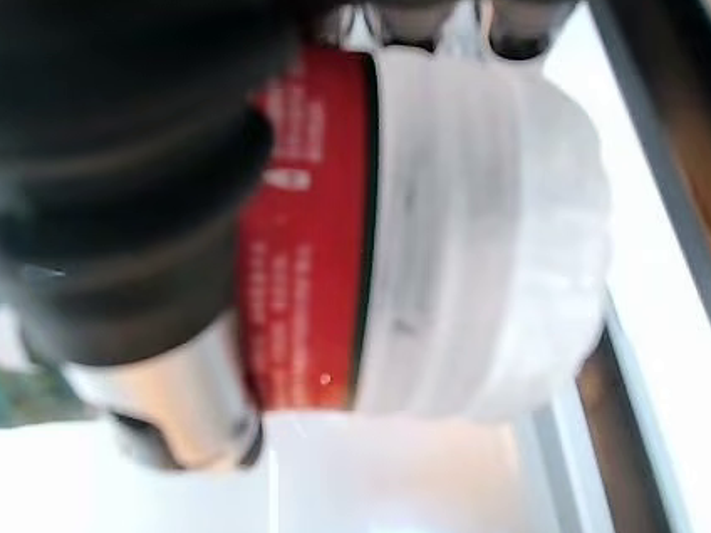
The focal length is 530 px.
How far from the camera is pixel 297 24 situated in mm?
77

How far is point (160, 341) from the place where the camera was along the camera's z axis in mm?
70

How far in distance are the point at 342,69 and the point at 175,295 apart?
0.047m

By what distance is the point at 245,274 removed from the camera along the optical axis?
3.30 inches

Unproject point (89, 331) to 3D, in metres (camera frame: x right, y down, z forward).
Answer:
(-0.034, 0.008, 0.066)

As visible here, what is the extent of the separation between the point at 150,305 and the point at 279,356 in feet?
0.101

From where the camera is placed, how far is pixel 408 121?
0.289 ft

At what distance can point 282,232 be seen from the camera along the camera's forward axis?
8.3cm

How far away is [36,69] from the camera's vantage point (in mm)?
44

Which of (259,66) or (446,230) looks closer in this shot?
(259,66)

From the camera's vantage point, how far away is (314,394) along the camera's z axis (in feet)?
0.318

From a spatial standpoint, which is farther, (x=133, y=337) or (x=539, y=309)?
(x=539, y=309)

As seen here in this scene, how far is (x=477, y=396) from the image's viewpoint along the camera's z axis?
99 millimetres

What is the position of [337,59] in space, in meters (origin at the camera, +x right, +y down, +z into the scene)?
(-0.003, -0.034, 0.090)

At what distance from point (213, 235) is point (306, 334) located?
0.031 metres

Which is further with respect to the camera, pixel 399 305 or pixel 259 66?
pixel 399 305

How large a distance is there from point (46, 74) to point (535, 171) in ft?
0.233

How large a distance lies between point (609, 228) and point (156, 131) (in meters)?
0.075

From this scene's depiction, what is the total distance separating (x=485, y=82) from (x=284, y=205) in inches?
1.64

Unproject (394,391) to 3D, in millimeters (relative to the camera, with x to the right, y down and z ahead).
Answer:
(7, 23, 97)

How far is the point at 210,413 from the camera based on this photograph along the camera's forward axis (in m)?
0.086
